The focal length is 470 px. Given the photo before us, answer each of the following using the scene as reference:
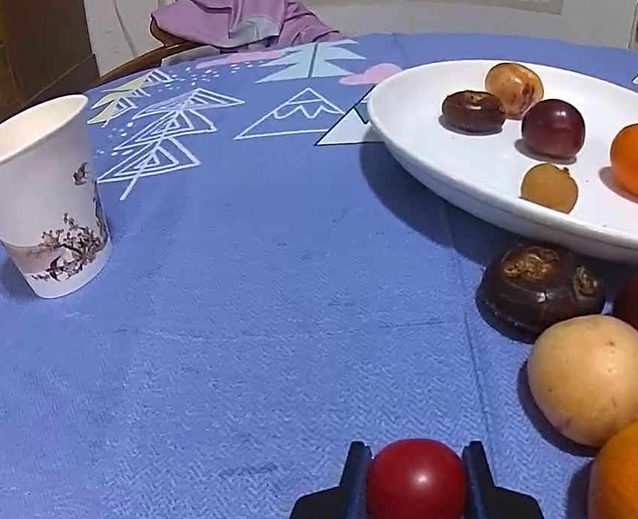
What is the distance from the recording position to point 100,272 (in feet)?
0.73

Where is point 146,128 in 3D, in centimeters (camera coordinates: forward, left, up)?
(36.6, 14.9, 11.3)

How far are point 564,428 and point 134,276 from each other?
0.644ft

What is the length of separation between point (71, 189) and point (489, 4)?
135.4 cm

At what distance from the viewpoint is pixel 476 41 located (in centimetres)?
48.2

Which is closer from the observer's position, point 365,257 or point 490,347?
point 490,347

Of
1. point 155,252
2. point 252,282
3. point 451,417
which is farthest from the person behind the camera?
point 155,252

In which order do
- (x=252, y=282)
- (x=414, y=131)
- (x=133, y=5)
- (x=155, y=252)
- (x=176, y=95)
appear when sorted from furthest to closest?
(x=133, y=5), (x=176, y=95), (x=414, y=131), (x=155, y=252), (x=252, y=282)

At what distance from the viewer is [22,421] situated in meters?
0.15

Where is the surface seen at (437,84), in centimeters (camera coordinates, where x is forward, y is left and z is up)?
(31.8, -8.0, 13.1)

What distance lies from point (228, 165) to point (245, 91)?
0.14 m

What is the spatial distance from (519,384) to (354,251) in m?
0.10

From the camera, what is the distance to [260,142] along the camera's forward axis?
1.023 feet

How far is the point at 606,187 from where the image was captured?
0.23 metres

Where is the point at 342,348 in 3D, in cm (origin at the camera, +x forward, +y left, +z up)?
(16.8, -0.8, -3.2)

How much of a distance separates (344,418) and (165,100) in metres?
0.38

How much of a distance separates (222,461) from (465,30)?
1393 millimetres

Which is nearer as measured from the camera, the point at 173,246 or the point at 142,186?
the point at 173,246

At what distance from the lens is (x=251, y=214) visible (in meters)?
0.24

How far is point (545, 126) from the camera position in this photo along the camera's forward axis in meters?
0.24

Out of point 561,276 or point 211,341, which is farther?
point 211,341

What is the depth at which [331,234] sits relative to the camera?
0.730 ft

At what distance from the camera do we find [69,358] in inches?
7.02
